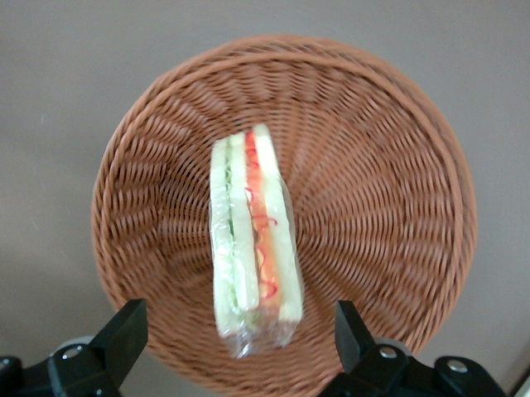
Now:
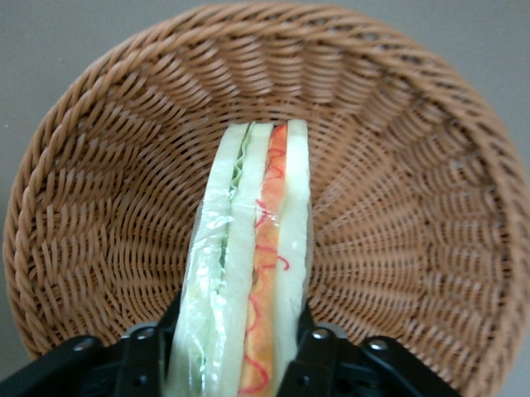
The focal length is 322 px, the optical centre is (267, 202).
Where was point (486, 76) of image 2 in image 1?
[377, 24]
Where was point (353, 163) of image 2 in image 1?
[307, 130]
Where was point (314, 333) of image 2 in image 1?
on the gripper
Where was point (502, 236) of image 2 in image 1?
[425, 135]
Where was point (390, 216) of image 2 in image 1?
[351, 155]
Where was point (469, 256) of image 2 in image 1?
[416, 159]
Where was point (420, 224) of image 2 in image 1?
[376, 152]
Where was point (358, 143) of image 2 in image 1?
[304, 115]
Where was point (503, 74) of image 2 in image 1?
[388, 17]
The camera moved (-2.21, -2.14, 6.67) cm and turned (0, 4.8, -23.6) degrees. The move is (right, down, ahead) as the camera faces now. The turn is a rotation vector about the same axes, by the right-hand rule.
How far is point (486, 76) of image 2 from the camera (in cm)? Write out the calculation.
Same point in image 1: (377, 24)
Lens distortion: small
Without the rotation = (377, 24) rotated by (0, -4.8, 23.6) degrees = (408, 81)
Shift in x = 408 − 486 = -78 px
Pixels from centre = 408 − 267 = 141 px
Depth = (focal length × move right − pixels from centre × move ahead) ÷ shift = (322 × (-2.21) − 141 × 6.67) ÷ (-78) = (-711.62 − 940.47) ÷ (-78) = -1652.09 ÷ (-78) = 21.2 cm
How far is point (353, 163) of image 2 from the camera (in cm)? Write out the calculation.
Same point in image 1: (307, 130)
Lens distortion: small
Without the rotation = (307, 130) rotated by (0, -4.8, 23.6) degrees = (306, 147)
Shift in x = 306 − 353 = -47 px
Pixels from centre = 306 − 267 = 39 px
Depth = (focal length × move right − pixels from centre × move ahead) ÷ shift = (322 × (-2.21) − 39 × 6.67) ÷ (-47) = (-711.62 − 260.13) ÷ (-47) = -971.75 ÷ (-47) = 20.7 cm
